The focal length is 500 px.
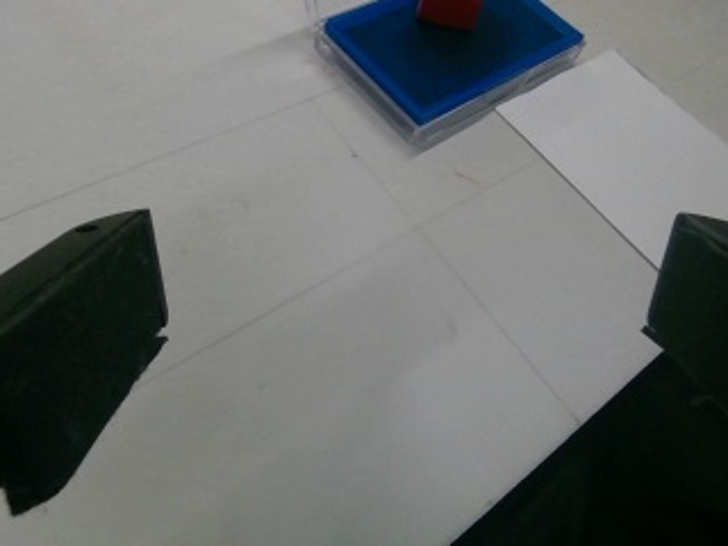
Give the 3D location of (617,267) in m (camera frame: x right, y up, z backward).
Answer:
(0.121, 0.003, -0.232)

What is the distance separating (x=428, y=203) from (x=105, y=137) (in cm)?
15.3

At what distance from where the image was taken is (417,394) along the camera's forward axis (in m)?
0.19

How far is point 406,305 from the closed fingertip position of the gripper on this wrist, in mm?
102

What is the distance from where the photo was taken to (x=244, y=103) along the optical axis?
0.818ft

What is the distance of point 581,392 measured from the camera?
0.20 m

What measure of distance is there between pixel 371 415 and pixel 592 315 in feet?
0.36

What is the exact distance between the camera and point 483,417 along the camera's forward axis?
0.19 m

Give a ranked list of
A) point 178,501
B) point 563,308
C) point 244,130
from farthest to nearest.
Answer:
point 244,130 → point 563,308 → point 178,501

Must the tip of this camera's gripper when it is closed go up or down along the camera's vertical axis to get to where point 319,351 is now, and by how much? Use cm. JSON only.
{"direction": "down", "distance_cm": 3.5}

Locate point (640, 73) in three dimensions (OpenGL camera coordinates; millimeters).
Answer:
(172, 124, -302)

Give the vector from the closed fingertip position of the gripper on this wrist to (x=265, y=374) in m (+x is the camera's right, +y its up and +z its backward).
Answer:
(-0.044, -0.043, -0.079)

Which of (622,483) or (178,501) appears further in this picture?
(622,483)

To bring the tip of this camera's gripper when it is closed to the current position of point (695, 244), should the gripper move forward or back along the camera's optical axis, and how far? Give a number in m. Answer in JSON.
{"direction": "back", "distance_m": 0.030}

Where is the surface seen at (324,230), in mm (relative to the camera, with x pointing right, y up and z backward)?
(-18, 19, -220)

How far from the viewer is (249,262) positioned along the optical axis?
0.681 feet

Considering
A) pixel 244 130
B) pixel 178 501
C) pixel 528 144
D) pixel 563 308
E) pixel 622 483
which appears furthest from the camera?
pixel 528 144

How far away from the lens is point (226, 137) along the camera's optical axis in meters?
0.24

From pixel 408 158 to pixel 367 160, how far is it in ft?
0.07

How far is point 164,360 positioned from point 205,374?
0.02m

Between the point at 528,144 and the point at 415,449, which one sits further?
the point at 528,144

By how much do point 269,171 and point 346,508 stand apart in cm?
14.7

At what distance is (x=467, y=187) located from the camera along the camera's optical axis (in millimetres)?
242

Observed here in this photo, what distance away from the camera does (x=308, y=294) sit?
0.20 metres

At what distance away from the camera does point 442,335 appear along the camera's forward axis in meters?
0.20

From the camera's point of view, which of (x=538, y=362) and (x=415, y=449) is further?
(x=538, y=362)

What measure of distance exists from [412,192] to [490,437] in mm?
116
